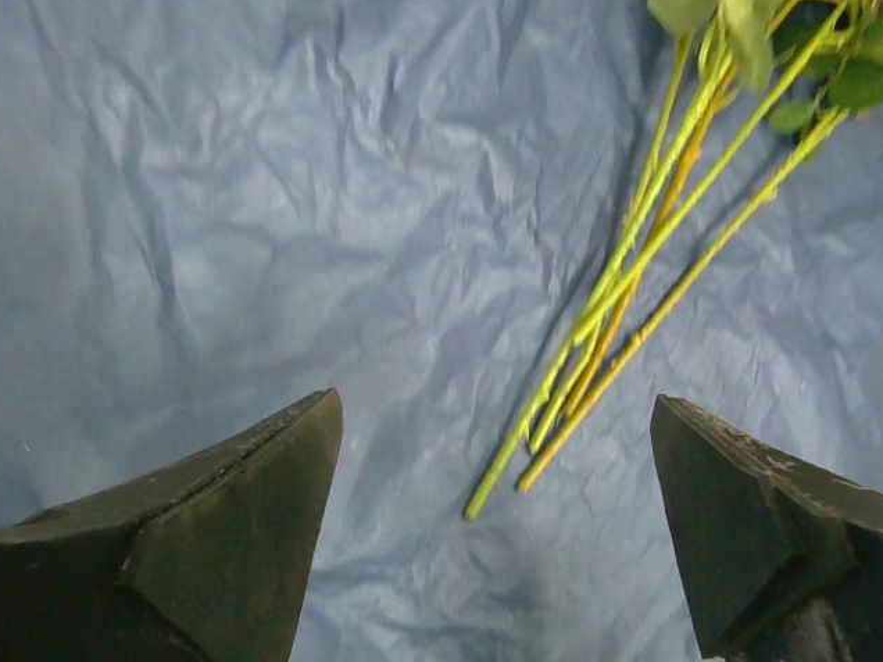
[request] Is the stem seen at (835, 117) on the gripper's right or left side?
[reply] right
[request] How far must you still advance to be level with the stem seen at (835, 117)?
[reply] 23.8cm
